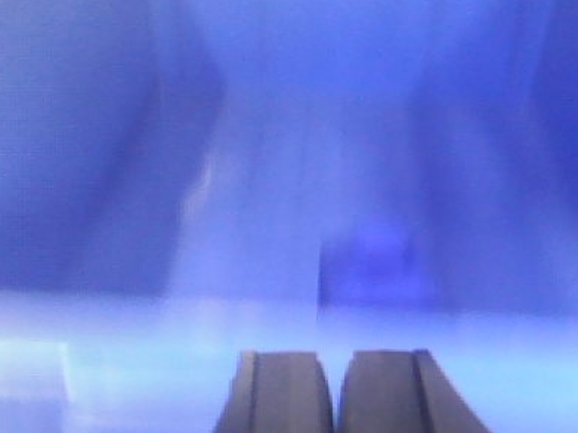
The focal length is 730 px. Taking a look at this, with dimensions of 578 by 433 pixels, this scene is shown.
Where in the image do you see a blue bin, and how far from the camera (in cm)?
(43, 167), 38.2 cm

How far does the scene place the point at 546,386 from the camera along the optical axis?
14.6 centimetres

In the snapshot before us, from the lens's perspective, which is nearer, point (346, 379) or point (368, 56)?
point (346, 379)

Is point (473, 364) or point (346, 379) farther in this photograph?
point (473, 364)

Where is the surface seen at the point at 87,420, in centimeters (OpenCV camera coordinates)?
(-4.1, 4.1, 15.4)

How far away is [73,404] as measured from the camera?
15.1 cm

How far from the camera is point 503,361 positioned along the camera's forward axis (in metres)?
0.150

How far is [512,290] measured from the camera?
0.405m

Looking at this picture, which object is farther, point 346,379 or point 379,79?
point 379,79

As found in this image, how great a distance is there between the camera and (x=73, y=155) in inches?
16.55

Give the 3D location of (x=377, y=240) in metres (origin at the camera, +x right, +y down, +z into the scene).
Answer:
(0.038, 0.010, 0.312)

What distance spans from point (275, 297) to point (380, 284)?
0.336 feet

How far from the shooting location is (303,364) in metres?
0.102

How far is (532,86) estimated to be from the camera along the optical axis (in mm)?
573

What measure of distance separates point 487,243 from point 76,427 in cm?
32.8

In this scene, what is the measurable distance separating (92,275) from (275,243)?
104 millimetres

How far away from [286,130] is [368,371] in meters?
0.448

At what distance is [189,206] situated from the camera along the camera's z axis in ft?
1.522
